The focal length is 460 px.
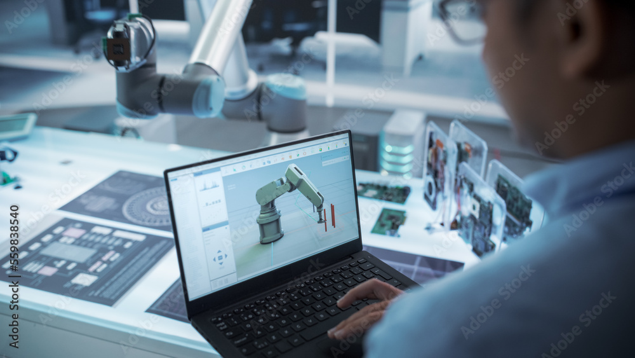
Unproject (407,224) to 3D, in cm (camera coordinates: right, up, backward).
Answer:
(28, -14, -144)

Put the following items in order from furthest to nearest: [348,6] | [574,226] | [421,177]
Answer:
[348,6] → [421,177] → [574,226]

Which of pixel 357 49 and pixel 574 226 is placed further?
pixel 357 49

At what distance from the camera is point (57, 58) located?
591 cm

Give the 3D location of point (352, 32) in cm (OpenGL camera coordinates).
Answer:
(44, 181, -567)

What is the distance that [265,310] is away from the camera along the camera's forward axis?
0.92m

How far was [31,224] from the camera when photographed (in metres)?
1.38

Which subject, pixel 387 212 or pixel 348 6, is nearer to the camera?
pixel 387 212

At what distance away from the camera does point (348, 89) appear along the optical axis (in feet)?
17.3

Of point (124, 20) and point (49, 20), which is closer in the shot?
point (124, 20)

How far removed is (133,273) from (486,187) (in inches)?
36.7

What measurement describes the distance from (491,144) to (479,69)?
6.10 ft

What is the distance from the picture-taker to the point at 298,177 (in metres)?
1.02

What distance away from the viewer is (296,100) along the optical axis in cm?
157

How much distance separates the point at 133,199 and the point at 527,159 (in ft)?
10.4

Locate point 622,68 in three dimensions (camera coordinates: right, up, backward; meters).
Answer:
(0.24, 0.08, -0.35)

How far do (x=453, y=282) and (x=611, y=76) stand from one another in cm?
21

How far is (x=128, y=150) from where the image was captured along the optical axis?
1896mm

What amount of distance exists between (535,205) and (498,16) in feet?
2.51

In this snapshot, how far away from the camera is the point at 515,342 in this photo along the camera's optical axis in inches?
14.5

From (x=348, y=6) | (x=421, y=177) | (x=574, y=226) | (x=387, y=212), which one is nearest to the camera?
(x=574, y=226)

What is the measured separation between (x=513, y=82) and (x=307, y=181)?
0.65 metres

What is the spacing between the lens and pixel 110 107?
320 cm
